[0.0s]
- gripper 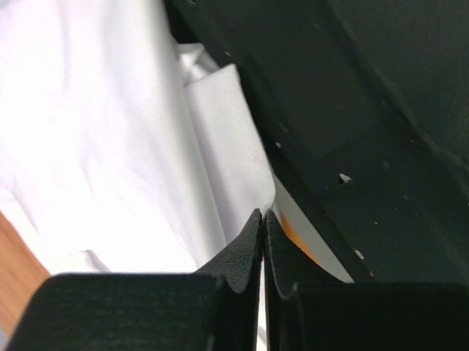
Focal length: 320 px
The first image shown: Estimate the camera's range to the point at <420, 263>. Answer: 14.6 cm from the camera.
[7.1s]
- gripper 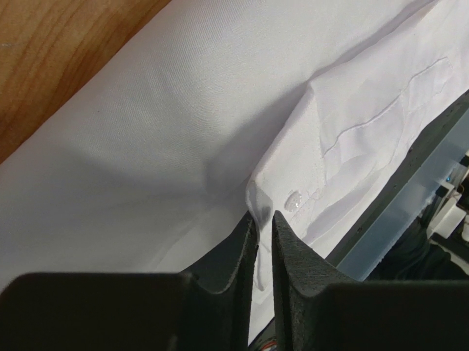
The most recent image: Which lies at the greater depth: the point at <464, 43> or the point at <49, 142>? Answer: The point at <464, 43>, I'd say.
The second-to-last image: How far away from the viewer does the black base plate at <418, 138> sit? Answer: Looks like 12.4 cm.
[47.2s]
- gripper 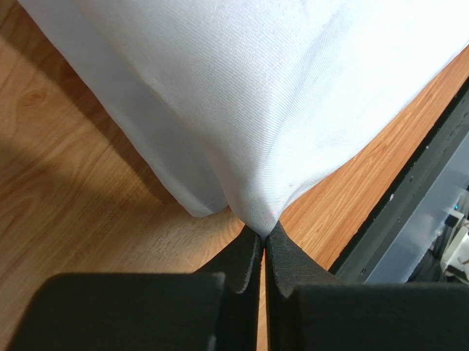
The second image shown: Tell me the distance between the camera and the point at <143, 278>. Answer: 3.4 cm.
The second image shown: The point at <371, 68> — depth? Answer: Depth: 17.2 cm.
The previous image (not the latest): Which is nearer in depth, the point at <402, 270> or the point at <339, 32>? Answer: The point at <339, 32> is nearer the lens.
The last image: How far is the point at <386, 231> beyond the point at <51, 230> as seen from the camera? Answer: Around 26.3 cm, I think.
